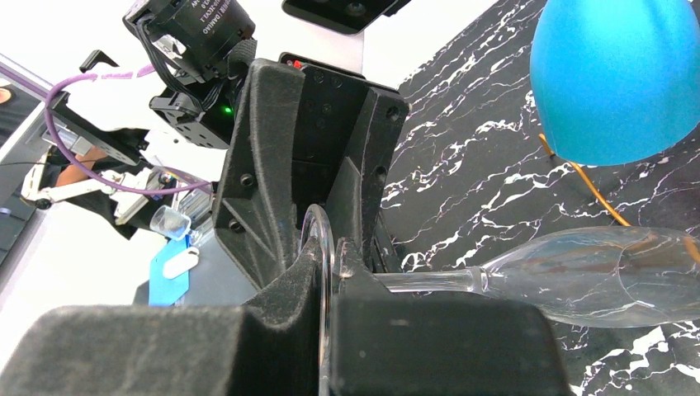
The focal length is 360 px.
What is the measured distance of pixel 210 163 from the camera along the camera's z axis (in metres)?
0.489

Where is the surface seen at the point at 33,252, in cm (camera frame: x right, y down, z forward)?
(-174.0, 28.1, 194.1)

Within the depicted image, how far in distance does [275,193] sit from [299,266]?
0.061m

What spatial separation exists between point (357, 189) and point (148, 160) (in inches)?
16.31

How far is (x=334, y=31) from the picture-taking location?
7.21 inches

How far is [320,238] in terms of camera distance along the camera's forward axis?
138 millimetres

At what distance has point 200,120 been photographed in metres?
0.268

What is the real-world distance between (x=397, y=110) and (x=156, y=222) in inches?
39.41

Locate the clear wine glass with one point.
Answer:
(578,273)

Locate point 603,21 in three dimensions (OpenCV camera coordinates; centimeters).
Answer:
(12.1, -8.6, 17.0)

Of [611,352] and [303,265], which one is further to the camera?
[611,352]

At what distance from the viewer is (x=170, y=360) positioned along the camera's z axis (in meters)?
0.030

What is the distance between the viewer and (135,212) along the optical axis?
4.119ft

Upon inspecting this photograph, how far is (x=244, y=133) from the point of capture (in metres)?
0.173

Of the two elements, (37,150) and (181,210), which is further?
(181,210)

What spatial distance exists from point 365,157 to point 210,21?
12.2 cm

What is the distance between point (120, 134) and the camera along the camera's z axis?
44.8 cm

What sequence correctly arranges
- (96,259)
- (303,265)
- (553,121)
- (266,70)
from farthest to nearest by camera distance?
(96,259) → (553,121) → (266,70) → (303,265)
